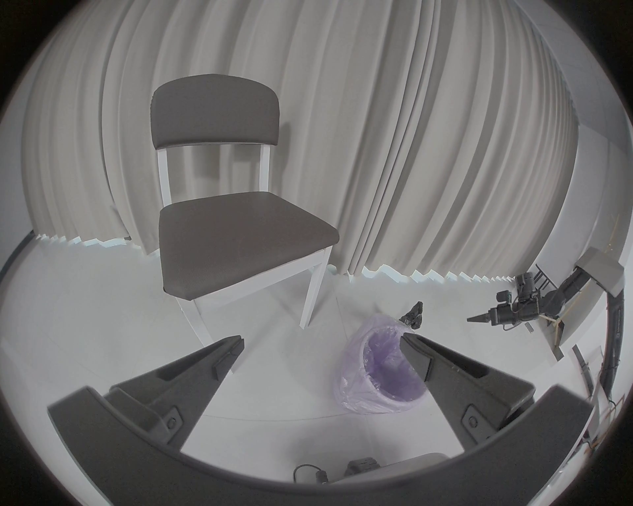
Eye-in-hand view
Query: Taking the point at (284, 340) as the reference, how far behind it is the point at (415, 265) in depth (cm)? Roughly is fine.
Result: 40 cm.
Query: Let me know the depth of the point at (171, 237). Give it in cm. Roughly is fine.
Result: 26 cm.
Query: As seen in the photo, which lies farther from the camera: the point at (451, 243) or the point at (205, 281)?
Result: The point at (451, 243).
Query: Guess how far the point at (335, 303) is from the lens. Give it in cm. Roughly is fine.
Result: 80 cm.
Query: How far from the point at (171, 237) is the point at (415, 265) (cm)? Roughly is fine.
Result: 118 cm.
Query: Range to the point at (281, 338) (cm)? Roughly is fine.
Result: 60 cm.
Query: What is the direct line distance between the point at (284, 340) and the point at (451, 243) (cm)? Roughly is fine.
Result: 123 cm.
